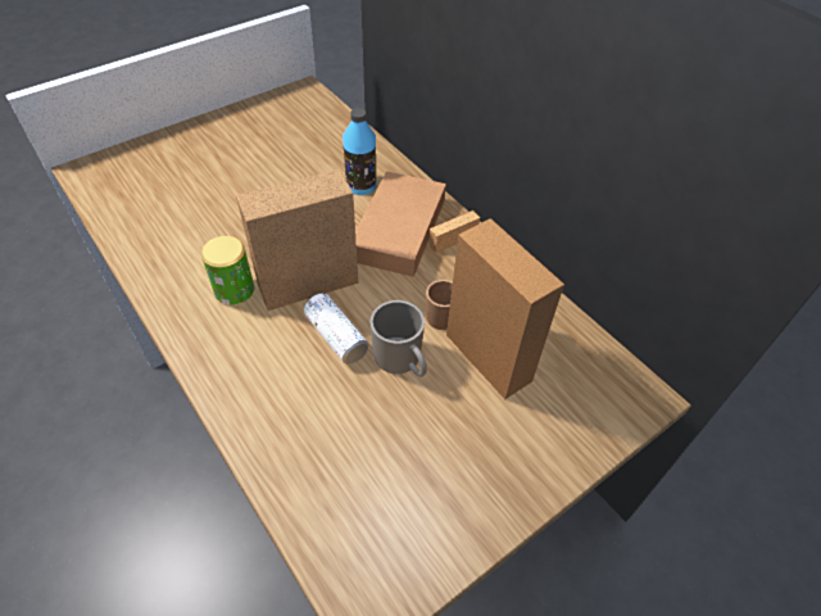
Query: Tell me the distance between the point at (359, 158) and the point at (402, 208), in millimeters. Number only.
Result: 136
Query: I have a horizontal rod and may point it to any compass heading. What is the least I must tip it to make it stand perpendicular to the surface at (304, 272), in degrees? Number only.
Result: 0
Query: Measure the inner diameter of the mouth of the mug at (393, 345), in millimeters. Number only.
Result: 79
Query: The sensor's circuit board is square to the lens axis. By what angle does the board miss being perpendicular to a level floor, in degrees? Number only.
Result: 51
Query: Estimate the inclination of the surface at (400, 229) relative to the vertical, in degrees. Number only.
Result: 90
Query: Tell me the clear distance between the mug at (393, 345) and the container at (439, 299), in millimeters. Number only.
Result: 40
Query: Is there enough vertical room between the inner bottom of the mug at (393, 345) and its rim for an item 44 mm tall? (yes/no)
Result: Yes
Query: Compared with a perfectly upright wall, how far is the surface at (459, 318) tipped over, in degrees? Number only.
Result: 0
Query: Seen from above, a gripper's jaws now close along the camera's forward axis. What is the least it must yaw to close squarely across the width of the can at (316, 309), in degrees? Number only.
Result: 54
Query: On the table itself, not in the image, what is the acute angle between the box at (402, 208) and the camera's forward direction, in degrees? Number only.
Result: 15
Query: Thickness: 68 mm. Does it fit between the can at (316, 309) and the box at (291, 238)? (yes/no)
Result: No
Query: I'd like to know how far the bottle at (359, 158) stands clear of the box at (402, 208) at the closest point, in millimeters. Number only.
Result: 22
